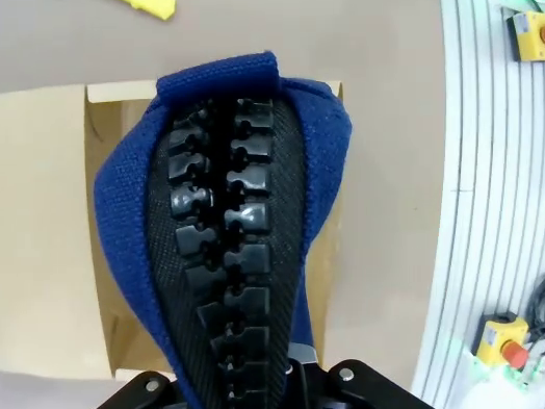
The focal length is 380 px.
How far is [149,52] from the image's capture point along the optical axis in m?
0.310

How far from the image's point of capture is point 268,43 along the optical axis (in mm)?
320

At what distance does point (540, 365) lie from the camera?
1.759ft

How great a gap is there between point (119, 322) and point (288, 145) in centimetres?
27.9

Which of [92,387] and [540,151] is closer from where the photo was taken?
[92,387]

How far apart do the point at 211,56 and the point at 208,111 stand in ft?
0.881

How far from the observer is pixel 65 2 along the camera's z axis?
289 millimetres

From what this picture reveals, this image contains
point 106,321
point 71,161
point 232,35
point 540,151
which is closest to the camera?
point 71,161

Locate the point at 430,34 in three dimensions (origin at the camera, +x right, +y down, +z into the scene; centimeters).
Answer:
(16.0, -17.1, 33.3)

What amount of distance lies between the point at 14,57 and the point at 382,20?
0.362m

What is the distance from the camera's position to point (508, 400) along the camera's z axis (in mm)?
501

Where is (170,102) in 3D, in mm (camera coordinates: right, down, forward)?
(-22, -22, 79)

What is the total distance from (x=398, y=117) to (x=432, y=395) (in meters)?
0.523

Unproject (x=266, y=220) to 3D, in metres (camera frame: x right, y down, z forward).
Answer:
(-0.001, 0.003, 0.071)

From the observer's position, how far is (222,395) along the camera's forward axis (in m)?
0.073

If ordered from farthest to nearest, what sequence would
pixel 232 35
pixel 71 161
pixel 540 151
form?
pixel 540 151 > pixel 232 35 > pixel 71 161

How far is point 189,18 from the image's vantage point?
0.308 m

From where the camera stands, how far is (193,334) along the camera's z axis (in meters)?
0.071

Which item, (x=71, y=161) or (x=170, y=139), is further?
(x=71, y=161)

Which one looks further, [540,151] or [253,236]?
[540,151]

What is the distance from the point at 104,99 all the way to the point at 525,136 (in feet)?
1.938

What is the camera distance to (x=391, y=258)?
375 mm

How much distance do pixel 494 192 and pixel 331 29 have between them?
1.239 feet
